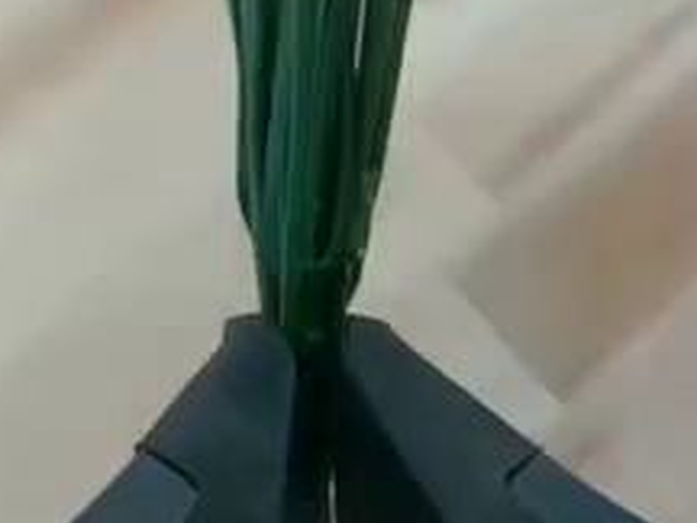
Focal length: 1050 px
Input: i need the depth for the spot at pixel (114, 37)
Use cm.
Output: Estimated at 23 cm.
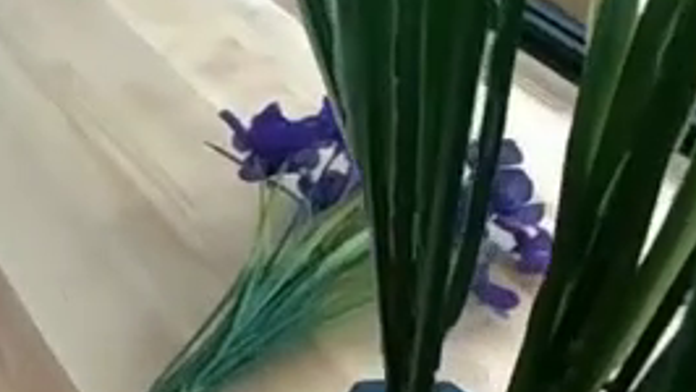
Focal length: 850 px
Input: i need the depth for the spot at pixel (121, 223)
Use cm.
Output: Estimated at 37 cm.
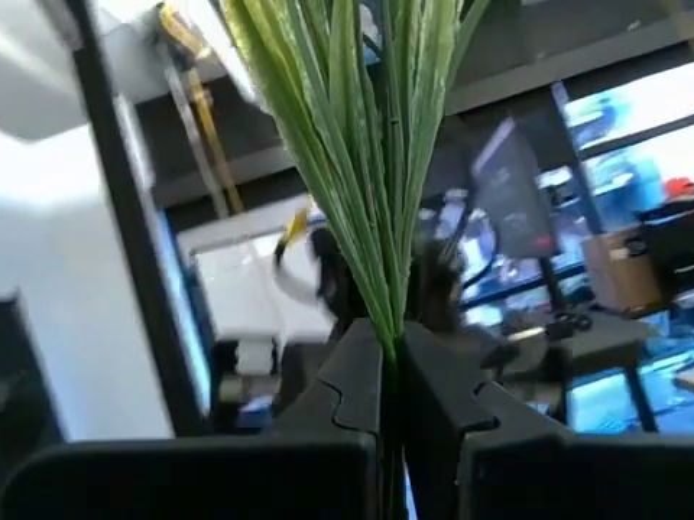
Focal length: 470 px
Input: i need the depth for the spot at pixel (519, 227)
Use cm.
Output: Estimated at 118 cm.
